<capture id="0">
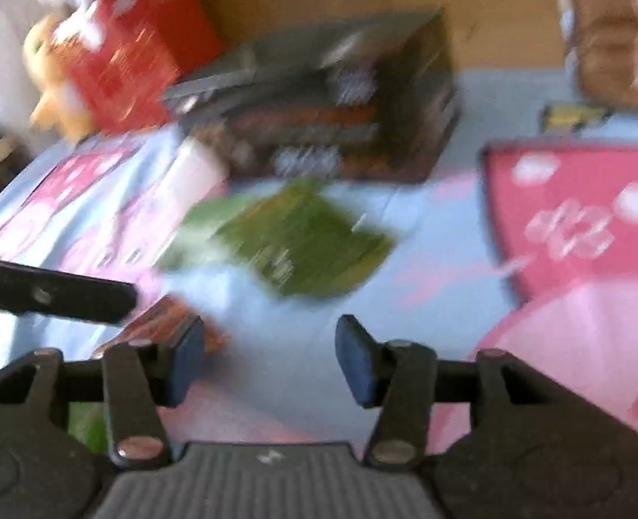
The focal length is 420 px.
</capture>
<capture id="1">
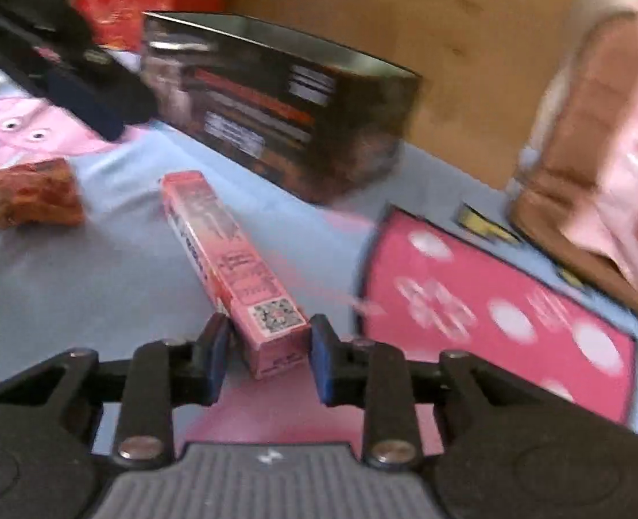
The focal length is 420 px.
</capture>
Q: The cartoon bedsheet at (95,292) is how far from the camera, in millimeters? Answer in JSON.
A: {"result_mm": 158}
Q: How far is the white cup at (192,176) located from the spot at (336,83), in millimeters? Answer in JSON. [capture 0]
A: {"result_mm": 146}
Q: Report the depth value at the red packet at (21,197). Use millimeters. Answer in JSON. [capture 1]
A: {"result_mm": 169}
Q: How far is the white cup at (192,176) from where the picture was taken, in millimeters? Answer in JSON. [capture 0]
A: {"result_mm": 319}
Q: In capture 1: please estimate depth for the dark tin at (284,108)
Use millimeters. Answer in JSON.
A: {"result_mm": 242}
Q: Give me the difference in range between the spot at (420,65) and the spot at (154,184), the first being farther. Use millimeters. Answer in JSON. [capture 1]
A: {"result_mm": 186}
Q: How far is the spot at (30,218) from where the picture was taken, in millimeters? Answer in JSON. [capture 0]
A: {"result_mm": 433}
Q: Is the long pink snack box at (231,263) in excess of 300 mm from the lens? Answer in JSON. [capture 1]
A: {"result": false}
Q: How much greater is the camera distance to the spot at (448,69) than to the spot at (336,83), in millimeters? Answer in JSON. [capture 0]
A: {"result_mm": 52}
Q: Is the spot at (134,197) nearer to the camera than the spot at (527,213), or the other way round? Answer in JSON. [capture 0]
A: {"result": "spot at (527,213)"}
